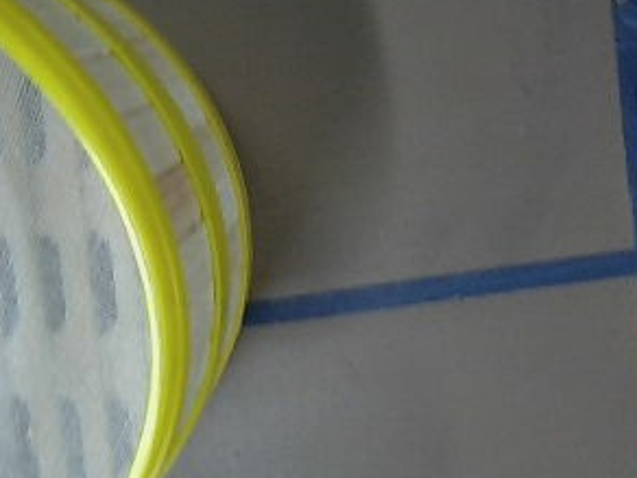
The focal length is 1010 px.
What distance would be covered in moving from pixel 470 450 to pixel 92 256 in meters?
0.18

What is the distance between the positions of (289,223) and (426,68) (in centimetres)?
7.3

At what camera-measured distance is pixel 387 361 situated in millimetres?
377

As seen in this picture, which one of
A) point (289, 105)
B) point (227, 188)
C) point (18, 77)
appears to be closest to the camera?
point (18, 77)

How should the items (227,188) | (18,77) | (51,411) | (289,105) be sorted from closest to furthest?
1. (18,77)
2. (51,411)
3. (227,188)
4. (289,105)

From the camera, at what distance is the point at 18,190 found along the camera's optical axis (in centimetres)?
27.5

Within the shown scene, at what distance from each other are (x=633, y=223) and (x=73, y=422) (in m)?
0.20

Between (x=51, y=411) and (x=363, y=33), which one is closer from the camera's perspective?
(x=51, y=411)

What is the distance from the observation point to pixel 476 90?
353 millimetres

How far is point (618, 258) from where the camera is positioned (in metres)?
0.36

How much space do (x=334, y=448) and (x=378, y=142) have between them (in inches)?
4.66

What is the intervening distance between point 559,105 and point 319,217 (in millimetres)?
92

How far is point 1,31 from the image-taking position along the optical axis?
232mm

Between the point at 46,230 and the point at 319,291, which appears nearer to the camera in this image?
the point at 46,230

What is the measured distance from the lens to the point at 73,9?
275mm

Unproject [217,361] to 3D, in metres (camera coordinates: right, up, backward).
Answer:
(-0.032, -0.039, -0.320)

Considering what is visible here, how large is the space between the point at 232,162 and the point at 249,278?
0.150 feet

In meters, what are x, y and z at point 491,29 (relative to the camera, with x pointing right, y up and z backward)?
(0.059, 0.071, -0.348)

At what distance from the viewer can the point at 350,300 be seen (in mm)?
372

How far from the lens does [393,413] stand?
38.1 centimetres

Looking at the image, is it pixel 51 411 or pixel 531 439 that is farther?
pixel 531 439

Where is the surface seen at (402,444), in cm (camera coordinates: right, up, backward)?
(3.2, -7.8, -38.4)

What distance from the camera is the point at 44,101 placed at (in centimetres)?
26.8
